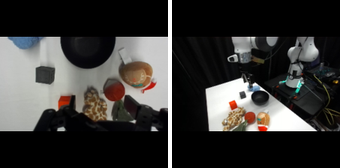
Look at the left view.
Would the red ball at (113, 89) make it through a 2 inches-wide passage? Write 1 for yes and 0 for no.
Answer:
0
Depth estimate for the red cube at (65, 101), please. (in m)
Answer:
0.363 meters
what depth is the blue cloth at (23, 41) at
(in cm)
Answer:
27.5 centimeters
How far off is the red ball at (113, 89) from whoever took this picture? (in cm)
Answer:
33.2 centimeters
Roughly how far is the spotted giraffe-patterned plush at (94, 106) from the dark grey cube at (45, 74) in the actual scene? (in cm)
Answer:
22.7 centimeters
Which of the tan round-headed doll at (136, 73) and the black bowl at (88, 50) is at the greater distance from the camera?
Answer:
the black bowl
